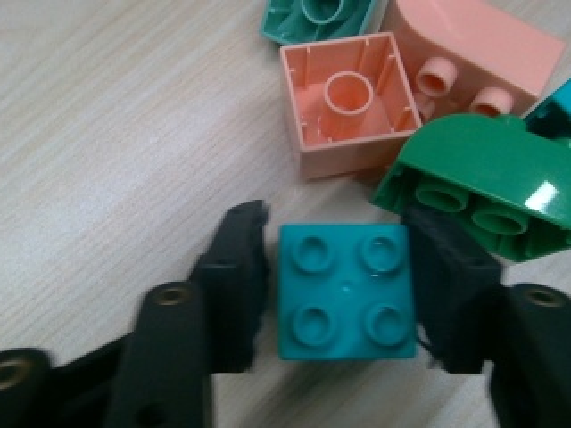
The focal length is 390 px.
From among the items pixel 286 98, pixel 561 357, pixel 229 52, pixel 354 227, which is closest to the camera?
pixel 561 357

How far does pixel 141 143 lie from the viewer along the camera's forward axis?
12.3 centimetres

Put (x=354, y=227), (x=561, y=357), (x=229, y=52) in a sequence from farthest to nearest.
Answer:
(x=229, y=52) > (x=354, y=227) > (x=561, y=357)

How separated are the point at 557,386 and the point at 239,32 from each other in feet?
0.429

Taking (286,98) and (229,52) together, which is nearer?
(286,98)

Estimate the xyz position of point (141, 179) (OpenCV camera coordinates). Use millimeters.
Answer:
(-44, -11, 120)

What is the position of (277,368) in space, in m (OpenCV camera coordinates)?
(-0.002, 0.042, 0.104)

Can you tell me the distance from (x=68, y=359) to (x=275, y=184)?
0.245 ft

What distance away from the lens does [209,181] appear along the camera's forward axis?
11.9cm

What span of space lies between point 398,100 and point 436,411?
0.275 feet

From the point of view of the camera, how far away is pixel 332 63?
0.351 feet

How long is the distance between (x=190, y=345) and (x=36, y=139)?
0.102 metres

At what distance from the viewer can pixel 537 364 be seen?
54mm

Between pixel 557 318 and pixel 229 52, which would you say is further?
pixel 229 52

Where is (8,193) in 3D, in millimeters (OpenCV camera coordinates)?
(-84, -6, 120)

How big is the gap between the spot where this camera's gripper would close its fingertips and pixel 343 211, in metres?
0.010

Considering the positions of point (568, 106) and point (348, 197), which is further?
point (348, 197)

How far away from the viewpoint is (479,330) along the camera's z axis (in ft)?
0.231

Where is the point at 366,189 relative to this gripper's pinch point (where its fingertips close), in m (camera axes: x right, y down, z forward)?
(0.011, -0.015, 0.005)

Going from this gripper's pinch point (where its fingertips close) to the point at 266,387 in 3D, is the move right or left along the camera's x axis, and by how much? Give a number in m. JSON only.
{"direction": "left", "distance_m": 0.019}

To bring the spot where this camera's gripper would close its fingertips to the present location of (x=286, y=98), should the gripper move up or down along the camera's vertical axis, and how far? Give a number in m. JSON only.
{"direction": "up", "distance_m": 0.040}

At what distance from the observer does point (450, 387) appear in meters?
0.103

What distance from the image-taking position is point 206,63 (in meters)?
0.131

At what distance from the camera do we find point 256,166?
0.120m

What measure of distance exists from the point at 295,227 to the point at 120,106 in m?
0.079

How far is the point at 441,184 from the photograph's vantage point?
0.267 ft

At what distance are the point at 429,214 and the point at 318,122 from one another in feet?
0.137
